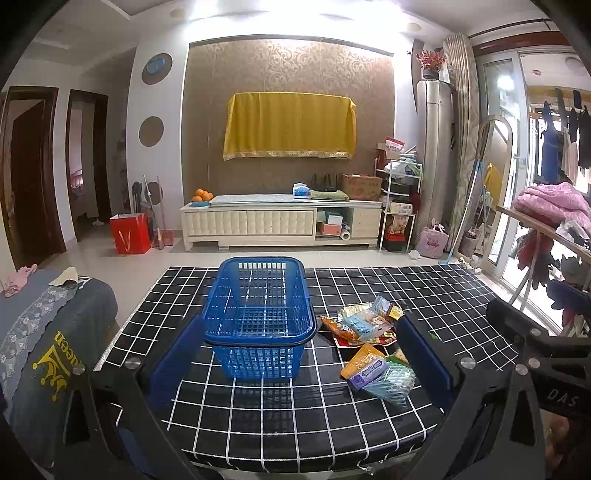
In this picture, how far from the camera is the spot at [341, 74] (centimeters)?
168.4 cm

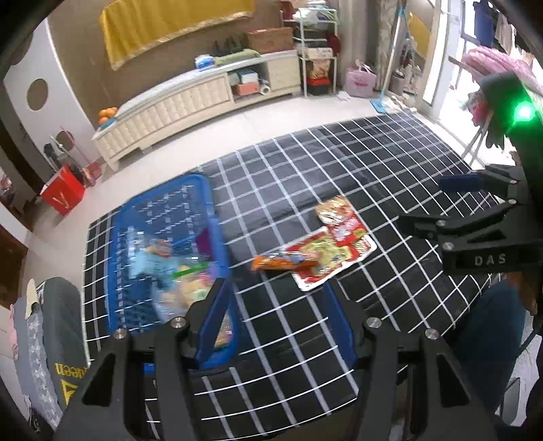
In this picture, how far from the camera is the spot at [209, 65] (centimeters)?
111.8 cm

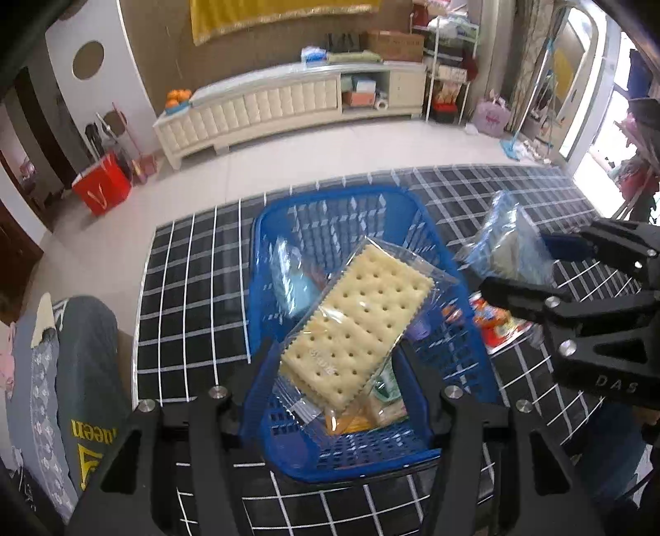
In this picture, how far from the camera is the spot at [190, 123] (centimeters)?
111.2 cm

